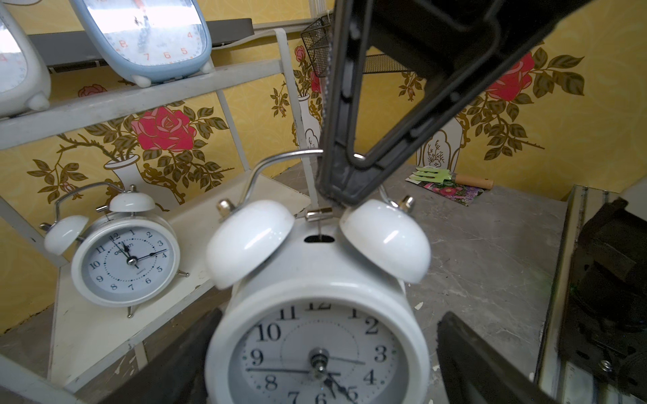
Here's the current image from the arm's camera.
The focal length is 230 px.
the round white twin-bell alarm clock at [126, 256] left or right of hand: Left.
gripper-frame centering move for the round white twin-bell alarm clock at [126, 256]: Left: 18.1 cm; down: 5.1 cm.
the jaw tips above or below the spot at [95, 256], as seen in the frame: Below.
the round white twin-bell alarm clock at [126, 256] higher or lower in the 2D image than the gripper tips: Higher.
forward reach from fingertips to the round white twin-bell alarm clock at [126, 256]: 9.8 cm.
